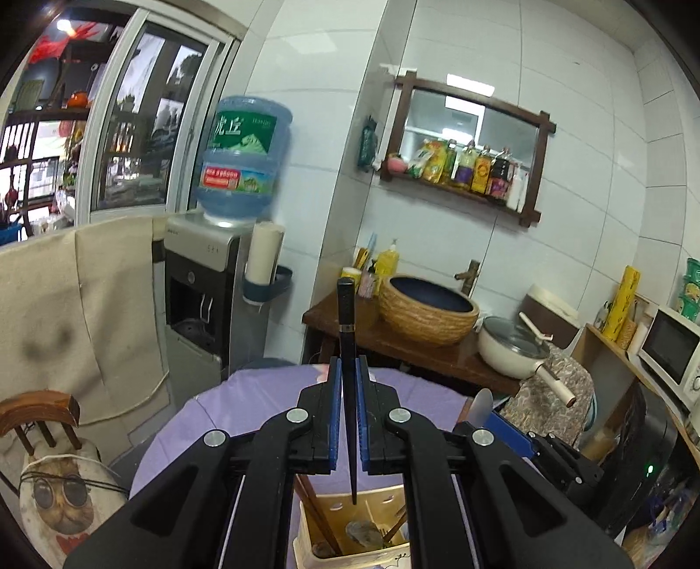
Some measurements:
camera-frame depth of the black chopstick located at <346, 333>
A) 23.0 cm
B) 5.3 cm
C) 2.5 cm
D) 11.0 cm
D
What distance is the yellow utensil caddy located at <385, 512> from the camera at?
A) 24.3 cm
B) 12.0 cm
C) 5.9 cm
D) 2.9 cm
A
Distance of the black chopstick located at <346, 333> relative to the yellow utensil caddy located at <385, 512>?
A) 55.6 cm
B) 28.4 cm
B
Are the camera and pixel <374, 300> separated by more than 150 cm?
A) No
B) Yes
A
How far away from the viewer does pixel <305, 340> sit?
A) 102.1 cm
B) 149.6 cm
A
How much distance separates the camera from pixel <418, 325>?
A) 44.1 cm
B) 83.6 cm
B
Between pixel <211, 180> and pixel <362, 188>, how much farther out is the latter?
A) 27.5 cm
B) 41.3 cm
B
